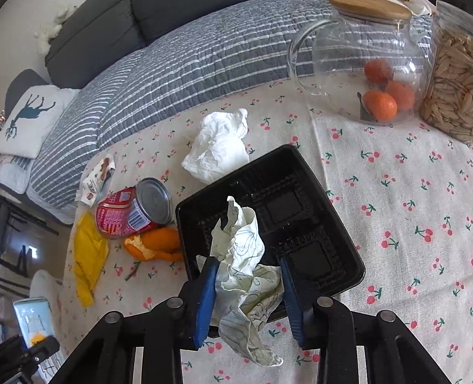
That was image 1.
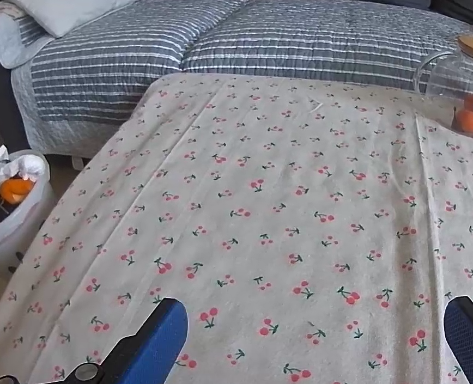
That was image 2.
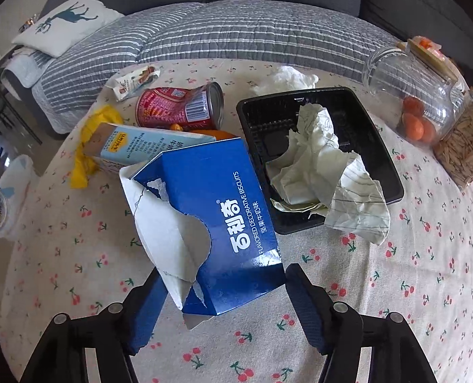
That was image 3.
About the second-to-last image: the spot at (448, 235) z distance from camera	26.4 centimetres.
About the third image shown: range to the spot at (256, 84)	25.3 centimetres.
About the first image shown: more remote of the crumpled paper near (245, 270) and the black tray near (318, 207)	The black tray.
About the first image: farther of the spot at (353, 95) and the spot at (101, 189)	The spot at (101, 189).
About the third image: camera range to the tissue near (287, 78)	20.6 centimetres.
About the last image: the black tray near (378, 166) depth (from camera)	14.1 centimetres.
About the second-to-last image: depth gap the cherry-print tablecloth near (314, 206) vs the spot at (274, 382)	11.8 centimetres.
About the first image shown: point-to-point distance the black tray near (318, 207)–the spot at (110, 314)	13.3 centimetres.
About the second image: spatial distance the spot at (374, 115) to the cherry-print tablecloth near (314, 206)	20.6 centimetres.
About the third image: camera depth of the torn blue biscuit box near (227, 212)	10.2 centimetres.
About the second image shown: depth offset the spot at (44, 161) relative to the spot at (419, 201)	14.7 centimetres.
